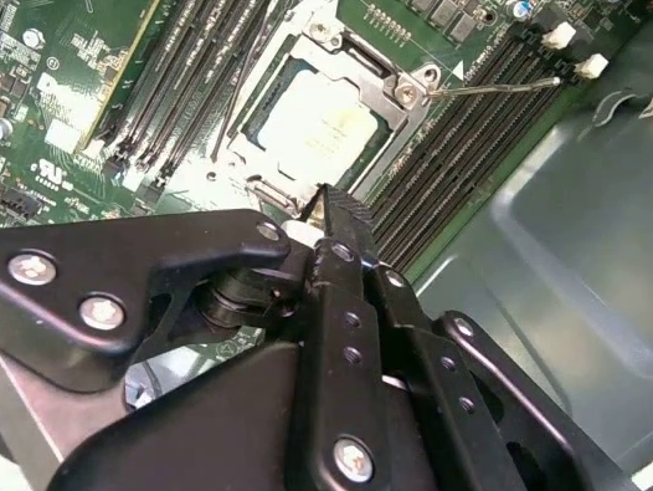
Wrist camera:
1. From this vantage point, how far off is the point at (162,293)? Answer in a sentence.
In this image, the depth of the point at (162,293) is roughly 8.9 centimetres.
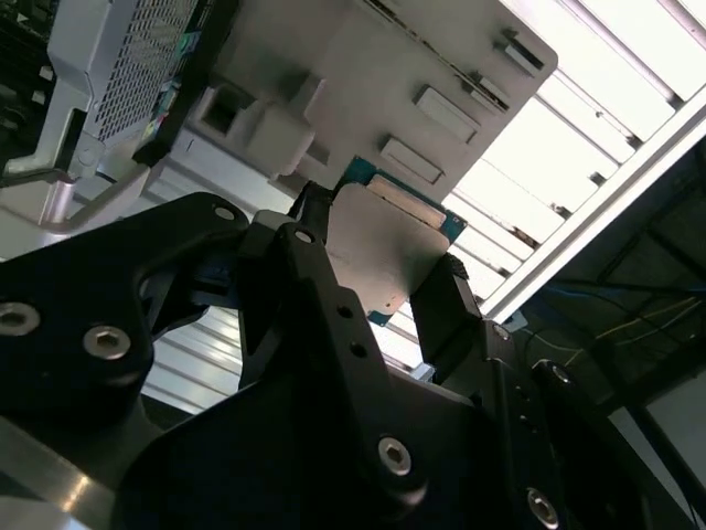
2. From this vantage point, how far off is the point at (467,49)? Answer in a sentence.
In this image, the depth of the point at (467,49) is roughly 32.6 centimetres.
